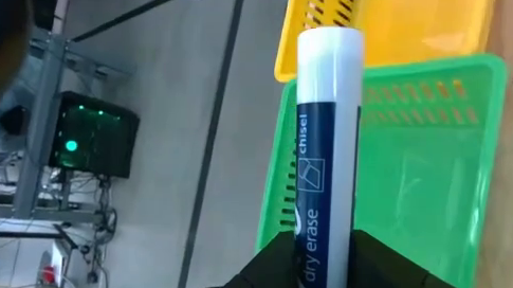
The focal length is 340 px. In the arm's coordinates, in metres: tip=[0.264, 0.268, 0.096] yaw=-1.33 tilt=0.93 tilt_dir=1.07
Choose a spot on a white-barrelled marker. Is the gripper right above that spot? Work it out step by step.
White-barrelled marker: at (322, 185)
Spot straight below the gripper: (446, 254)
Gap right in the picture ≈ 0.018 m, ignoring height (the point only appears left of the landing spot because of the viewpoint)
Gap up in the picture ≈ 0.013 m
Picture right, in the arm's axes = (cos(yaw), sin(yaw)) = (cos(-1.33), sin(-1.33)) = (0.238, -0.971)
Picture up, in the arm's axes = (-sin(yaw), cos(yaw)) = (0.971, 0.238)
Move = gap right · picture right + gap up · picture up = 0.018 · (0.238, -0.971) + 0.013 · (0.971, 0.238) = (0.017, -0.014) m
Goal = tip + move = (0.264, 0.268) + (0.017, -0.014) = (0.281, 0.254) m
Distance to move = √(0.017² + (-0.014)²) = 0.022 m
Lined up (within 0.02 m)? 0.022 ≥ 0.02, so no
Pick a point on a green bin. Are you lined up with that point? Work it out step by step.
Green bin: at (417, 176)
Spot straight below the gripper: (446, 254)
Gap right in the picture ≈ -0.012 m
Gap up in the picture ≈ 0.044 m
Picture right, in the arm's axes = (cos(yaw), sin(yaw)) = (cos(-1.33), sin(-1.33)) = (0.238, -0.971)
Picture up, in the arm's axes = (-sin(yaw), cos(yaw)) = (0.971, 0.238)
Move = gap right · picture right + gap up · picture up = -0.012 · (0.238, -0.971) + 0.044 · (0.971, 0.238) = (0.040, 0.022) m
Goal = tip + move = (0.264, 0.268) + (0.040, 0.022) = (0.304, 0.290) m
Distance to move = √(0.040² + 0.022²) = 0.046 m
Lined up (within 0.02 m)? 0.046 ≥ 0.02, so no
